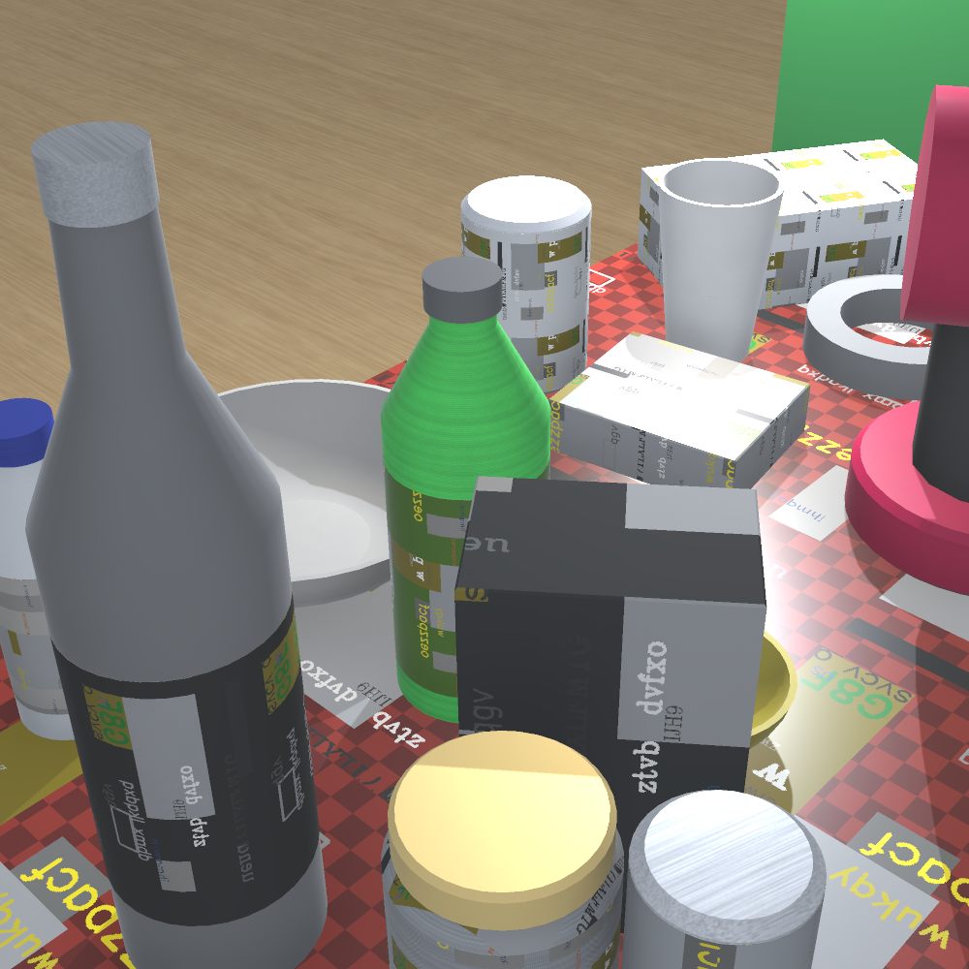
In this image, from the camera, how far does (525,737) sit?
429 mm

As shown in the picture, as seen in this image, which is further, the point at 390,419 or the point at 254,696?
the point at 390,419

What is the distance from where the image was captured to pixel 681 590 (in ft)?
1.45

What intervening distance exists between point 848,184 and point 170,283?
2.121 feet

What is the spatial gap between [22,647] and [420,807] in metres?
0.25

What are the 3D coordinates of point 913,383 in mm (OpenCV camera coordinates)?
(248, -58, 831)

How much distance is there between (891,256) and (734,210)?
0.18m

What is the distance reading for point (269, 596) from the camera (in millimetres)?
434

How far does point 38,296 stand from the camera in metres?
2.72

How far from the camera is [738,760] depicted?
474 millimetres

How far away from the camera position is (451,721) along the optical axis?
2.041 feet

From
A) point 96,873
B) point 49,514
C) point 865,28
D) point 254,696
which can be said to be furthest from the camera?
point 865,28

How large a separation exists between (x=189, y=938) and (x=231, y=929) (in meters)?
0.01

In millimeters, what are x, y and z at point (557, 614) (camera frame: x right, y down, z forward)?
(23, 40, 447)

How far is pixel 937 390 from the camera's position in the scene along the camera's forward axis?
68.4 cm

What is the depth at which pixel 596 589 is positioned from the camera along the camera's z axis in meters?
0.44

